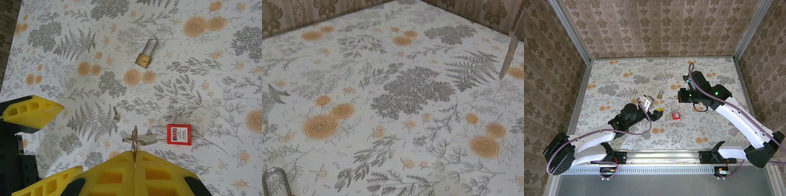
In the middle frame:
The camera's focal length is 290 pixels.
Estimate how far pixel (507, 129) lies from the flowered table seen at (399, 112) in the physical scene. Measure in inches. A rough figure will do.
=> 6 inches
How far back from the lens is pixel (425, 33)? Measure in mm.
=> 635 millimetres
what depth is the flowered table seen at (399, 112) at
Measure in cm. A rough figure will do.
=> 42 centimetres
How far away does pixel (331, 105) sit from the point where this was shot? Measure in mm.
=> 429 millimetres
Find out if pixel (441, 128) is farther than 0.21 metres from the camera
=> yep
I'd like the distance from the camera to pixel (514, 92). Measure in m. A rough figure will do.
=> 0.47 metres
